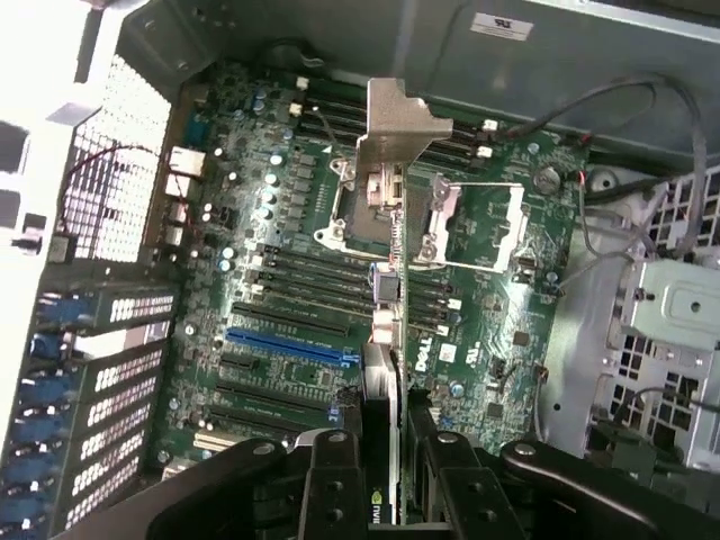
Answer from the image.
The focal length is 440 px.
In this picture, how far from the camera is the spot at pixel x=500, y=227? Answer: I'd say 13.4 in.
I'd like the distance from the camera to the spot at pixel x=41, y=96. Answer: Roughly 14.3 in.
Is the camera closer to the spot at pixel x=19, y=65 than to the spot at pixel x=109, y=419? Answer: No.
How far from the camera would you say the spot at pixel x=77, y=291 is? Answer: The depth is 9.0 in.
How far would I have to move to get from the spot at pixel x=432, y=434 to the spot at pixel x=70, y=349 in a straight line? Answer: Close to 8.2 in.
